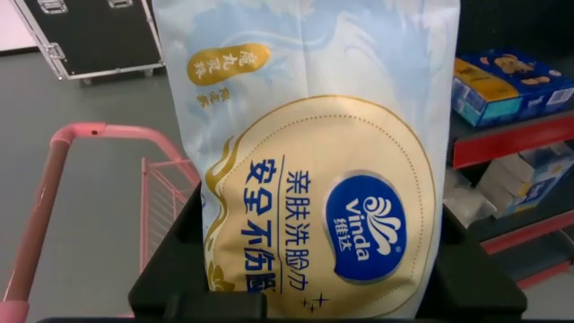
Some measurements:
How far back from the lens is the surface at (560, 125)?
It's 43cm away.
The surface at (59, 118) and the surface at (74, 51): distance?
Around 48cm, point to point.
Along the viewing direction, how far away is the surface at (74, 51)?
I'd say 203cm.
